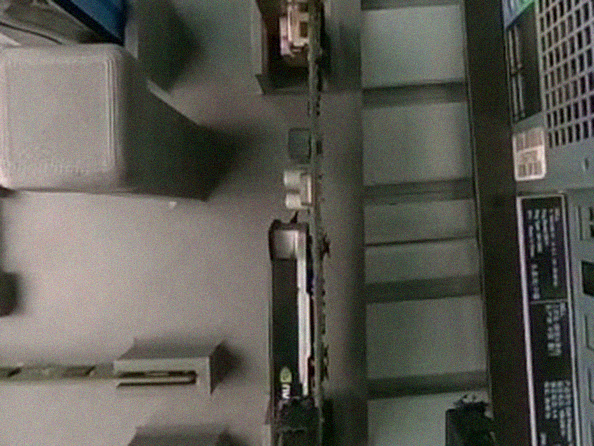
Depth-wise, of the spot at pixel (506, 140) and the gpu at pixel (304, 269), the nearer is the gpu at pixel (304, 269).
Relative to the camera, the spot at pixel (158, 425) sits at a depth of 283 mm.
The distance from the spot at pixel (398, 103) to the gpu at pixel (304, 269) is 106 mm.
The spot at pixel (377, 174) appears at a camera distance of 284 mm.
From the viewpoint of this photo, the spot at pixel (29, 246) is 285 mm away.
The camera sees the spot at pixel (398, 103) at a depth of 282 mm.
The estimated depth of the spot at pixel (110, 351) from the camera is 284 mm.
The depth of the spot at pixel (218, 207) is 281 mm.
